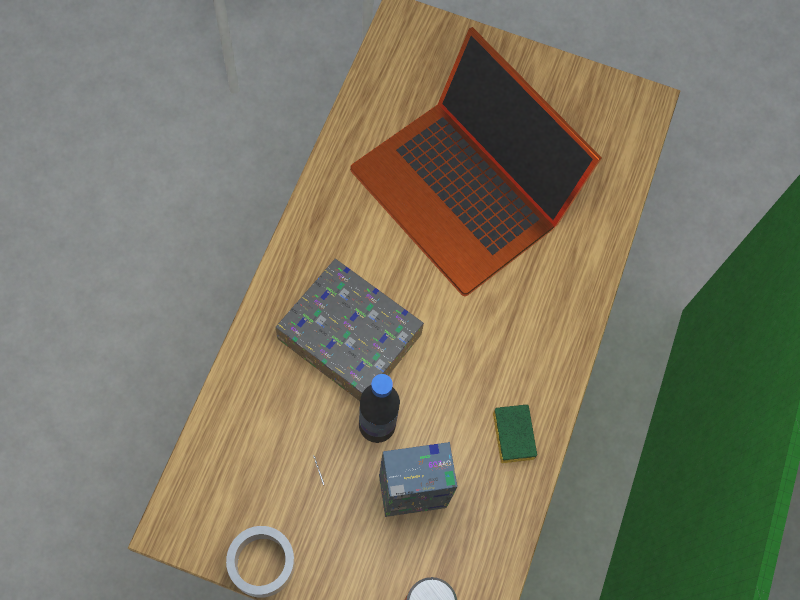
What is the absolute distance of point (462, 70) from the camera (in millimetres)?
1801

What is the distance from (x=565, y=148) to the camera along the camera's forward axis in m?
1.702

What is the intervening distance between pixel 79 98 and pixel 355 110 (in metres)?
1.334

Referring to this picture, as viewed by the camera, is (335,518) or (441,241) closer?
(335,518)

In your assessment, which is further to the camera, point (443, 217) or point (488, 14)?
point (488, 14)

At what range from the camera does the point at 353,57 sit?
9.904ft

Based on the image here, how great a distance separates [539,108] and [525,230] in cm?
22.3

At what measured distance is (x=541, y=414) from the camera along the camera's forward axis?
5.596 ft

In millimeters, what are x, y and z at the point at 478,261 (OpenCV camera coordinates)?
(135, -66, 1787)

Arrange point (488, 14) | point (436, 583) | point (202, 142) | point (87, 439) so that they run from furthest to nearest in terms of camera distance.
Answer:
point (488, 14)
point (202, 142)
point (87, 439)
point (436, 583)

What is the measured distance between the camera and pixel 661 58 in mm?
3072

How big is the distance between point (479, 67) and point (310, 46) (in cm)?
136.6

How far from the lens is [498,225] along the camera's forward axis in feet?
5.951

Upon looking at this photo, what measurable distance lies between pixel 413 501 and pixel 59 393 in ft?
4.558

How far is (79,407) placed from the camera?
2.602 m

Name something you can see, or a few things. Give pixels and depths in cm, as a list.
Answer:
- sponge (514, 433): 166.2 cm

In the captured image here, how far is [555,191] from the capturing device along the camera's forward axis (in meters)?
1.771

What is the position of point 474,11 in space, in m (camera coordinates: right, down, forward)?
(0.223, -0.864, 3.099)
